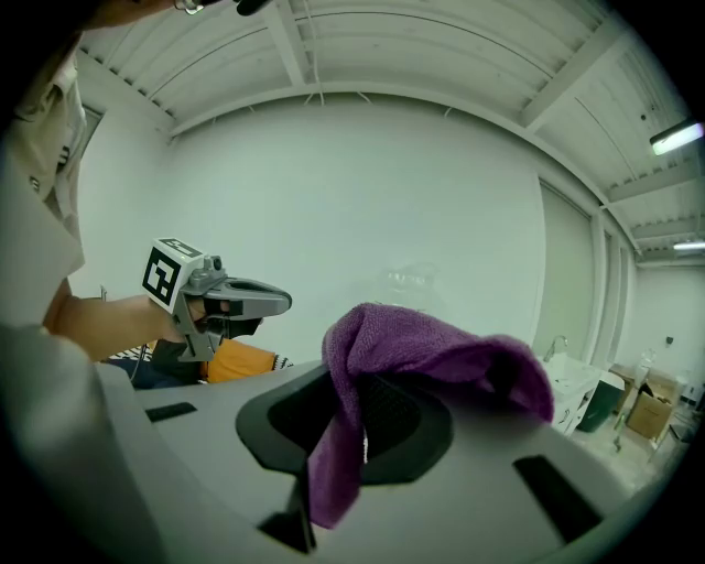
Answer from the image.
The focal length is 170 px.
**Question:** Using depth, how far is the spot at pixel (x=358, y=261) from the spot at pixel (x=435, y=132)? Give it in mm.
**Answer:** About 1237 mm.

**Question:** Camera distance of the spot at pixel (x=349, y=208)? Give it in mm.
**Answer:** About 1032 mm.

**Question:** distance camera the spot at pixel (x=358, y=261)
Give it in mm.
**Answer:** About 1024 mm.

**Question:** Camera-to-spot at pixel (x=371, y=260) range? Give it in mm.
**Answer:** About 1019 mm.

